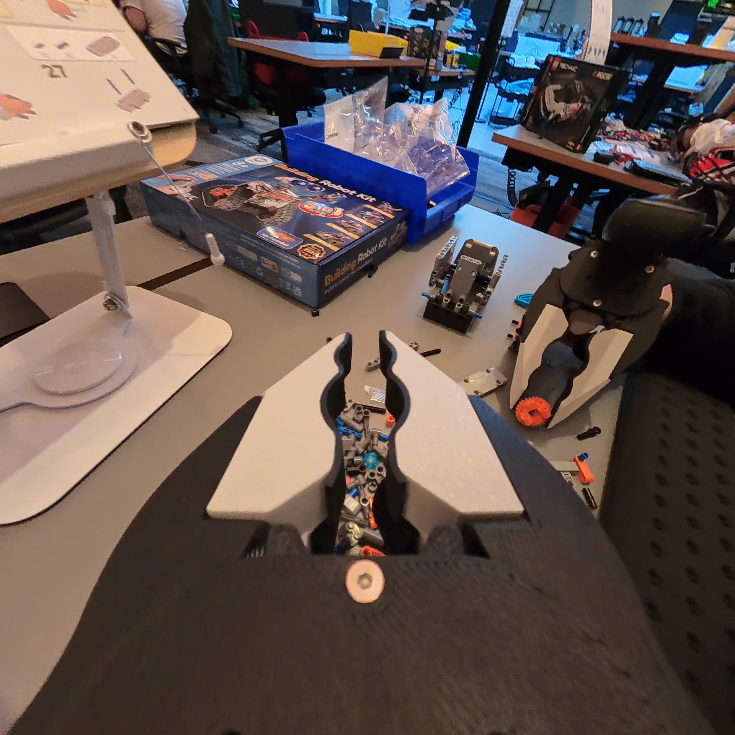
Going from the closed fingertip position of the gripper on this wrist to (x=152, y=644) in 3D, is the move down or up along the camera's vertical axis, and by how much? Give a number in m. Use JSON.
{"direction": "down", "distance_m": 0.054}

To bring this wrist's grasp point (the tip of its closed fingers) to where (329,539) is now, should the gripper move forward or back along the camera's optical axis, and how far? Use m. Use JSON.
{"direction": "forward", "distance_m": 0.062}

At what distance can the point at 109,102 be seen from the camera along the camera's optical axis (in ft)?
0.668

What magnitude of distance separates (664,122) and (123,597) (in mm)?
3471

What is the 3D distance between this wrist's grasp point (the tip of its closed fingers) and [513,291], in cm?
38.6

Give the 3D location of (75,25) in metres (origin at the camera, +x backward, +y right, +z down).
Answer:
(-0.200, -0.190, -0.222)

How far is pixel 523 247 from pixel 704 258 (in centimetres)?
141.7

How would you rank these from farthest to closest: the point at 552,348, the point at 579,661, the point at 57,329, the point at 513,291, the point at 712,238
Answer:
the point at 712,238 → the point at 513,291 → the point at 552,348 → the point at 57,329 → the point at 579,661

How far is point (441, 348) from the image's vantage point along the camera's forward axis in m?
0.360

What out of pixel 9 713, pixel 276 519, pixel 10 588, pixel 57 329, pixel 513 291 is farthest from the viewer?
pixel 513 291

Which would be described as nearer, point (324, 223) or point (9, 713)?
point (9, 713)

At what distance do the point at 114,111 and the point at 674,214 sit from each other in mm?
355

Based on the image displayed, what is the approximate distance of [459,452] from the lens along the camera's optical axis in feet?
0.249

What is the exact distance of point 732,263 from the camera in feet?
4.312

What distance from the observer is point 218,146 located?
2.815m

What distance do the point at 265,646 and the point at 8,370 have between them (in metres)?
0.378

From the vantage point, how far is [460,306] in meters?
0.367

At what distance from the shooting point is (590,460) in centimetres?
28.4

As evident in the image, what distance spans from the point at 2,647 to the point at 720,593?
1.418ft

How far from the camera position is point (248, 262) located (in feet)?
1.286

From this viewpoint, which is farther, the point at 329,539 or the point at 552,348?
the point at 552,348

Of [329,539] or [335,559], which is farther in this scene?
[329,539]

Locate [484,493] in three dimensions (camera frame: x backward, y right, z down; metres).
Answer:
(-0.067, 0.025, 0.027)

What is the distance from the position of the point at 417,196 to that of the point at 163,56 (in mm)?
3909

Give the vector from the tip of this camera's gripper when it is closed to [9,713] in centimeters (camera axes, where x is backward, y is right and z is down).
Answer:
(0.0, -17.6, 18.6)

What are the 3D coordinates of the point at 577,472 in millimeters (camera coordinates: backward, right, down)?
(-271, 185, 92)

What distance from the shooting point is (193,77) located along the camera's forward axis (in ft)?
8.996
